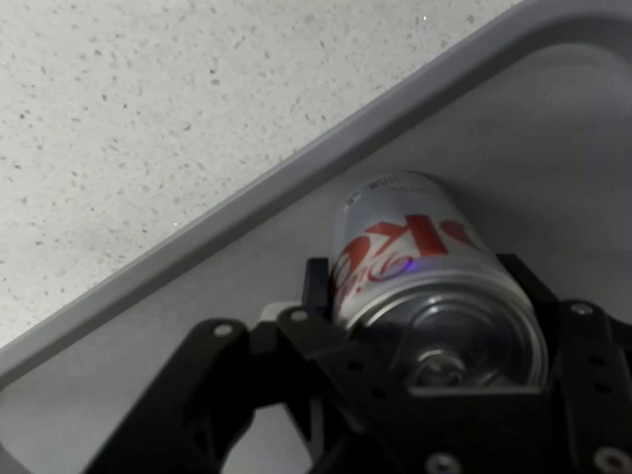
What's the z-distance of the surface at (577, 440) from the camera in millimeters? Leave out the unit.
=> 73
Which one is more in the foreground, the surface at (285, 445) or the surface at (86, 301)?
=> surface at (86, 301)
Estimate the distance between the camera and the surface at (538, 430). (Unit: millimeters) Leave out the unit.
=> 86
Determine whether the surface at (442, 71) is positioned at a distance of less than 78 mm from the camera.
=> No.
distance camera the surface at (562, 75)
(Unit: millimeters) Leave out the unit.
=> 196
